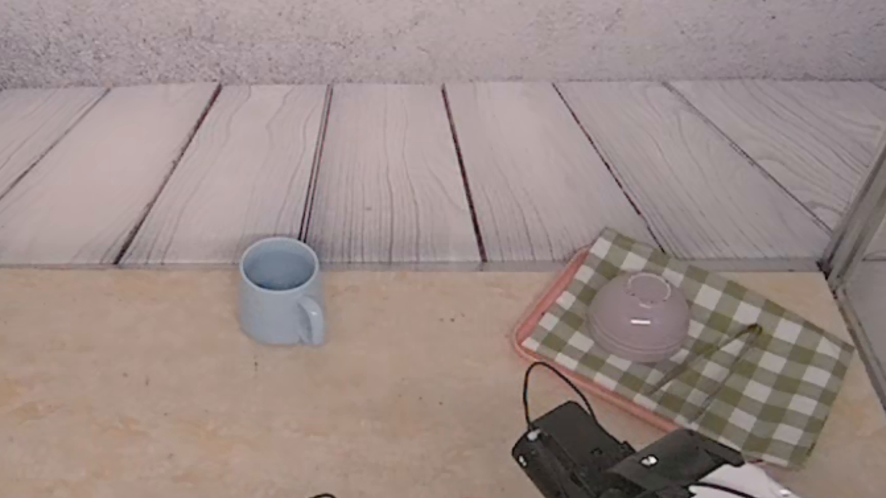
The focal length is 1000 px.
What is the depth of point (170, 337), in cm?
117.8
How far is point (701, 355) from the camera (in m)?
1.133
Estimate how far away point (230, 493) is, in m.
1.037
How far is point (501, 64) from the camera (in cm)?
106.7
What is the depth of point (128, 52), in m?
1.050
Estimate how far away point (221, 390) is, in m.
1.128
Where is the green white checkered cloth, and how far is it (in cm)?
(742, 346), 114.7 cm
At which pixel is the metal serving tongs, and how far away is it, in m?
(755, 329), 1.155 m
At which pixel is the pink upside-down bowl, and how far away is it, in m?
(639, 317), 1.128 m
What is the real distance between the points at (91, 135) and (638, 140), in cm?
62.3
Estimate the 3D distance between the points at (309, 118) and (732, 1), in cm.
45.0
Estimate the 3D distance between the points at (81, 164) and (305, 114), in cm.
26.7
